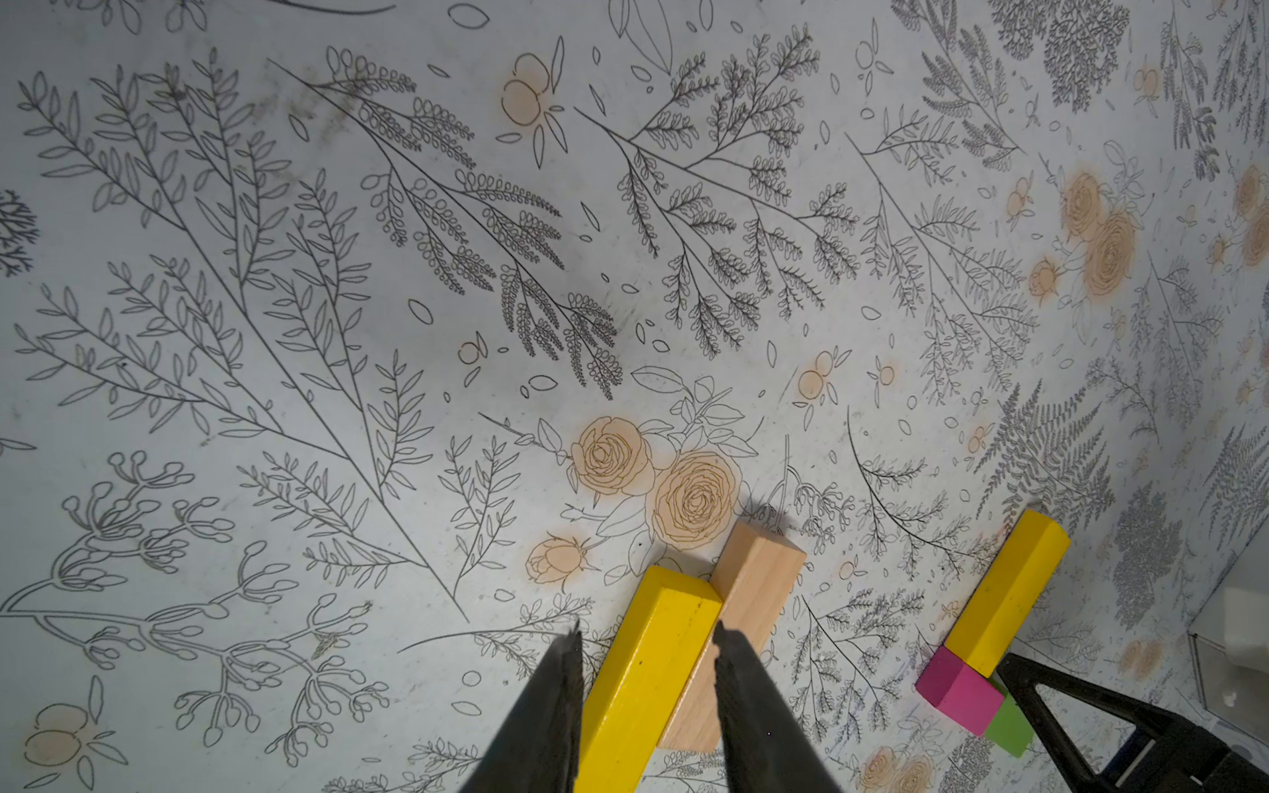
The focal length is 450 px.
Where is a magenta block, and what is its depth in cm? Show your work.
Pixel: (954, 686)
Opposite edges: (944, 713), (976, 671)
Size in pixels = √((976 - 944)² + (713 - 671)²) = 53 px
Real size ≈ 2.8 cm
Depth = focal length × real size / size in pixels = 450 × 2.8 / 53 = 23.8 cm
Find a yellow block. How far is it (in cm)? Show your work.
Pixel: (667, 623)
Opposite edges: (601, 668), (675, 703)
Size in pixels = √((675 - 601)² + (703 - 668)²) = 82 px
Real size ≈ 3.2 cm
Depth = focal length × real size / size in pixels = 450 × 3.2 / 82 = 17.6 cm
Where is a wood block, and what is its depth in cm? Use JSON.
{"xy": [760, 563], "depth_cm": 17.6}
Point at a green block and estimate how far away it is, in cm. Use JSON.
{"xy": [1011, 733], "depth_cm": 27.8}
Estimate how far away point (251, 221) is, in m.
0.11
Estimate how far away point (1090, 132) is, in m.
0.21
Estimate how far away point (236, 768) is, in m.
0.13
